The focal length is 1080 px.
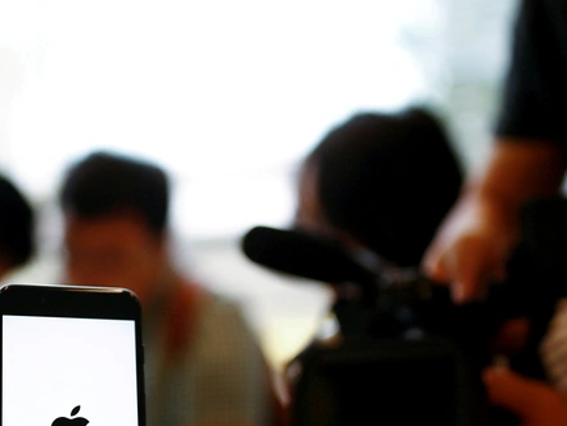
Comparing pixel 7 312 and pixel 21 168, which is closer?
pixel 7 312

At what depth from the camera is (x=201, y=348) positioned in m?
1.60

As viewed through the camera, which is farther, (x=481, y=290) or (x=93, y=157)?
(x=93, y=157)

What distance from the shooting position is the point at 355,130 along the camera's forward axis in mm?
1240

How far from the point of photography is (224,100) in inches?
97.9

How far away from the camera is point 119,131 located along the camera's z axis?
249 centimetres

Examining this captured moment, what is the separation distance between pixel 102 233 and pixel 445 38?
4.34 feet

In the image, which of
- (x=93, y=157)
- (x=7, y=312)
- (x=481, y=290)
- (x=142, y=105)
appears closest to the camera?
(x=7, y=312)

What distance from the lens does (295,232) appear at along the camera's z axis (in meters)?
0.67

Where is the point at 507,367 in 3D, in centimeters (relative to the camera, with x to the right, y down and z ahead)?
(17, 12, 82)

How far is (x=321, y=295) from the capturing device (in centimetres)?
274

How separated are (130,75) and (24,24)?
0.29 meters

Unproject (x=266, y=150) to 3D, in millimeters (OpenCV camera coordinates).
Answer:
(-39, -142, 2462)

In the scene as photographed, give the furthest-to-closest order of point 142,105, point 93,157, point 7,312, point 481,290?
1. point 142,105
2. point 93,157
3. point 481,290
4. point 7,312

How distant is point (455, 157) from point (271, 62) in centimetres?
125

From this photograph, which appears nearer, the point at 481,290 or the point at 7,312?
the point at 7,312

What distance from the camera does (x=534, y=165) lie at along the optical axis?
1.06 m

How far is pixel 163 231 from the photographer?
1.68 m

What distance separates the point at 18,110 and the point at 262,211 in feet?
2.05

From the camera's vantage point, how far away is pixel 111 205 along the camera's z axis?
5.31 ft

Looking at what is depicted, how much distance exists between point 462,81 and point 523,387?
6.76 ft

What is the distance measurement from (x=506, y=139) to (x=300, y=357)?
0.42m

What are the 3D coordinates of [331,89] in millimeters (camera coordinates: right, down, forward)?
(107, -272, 2406)
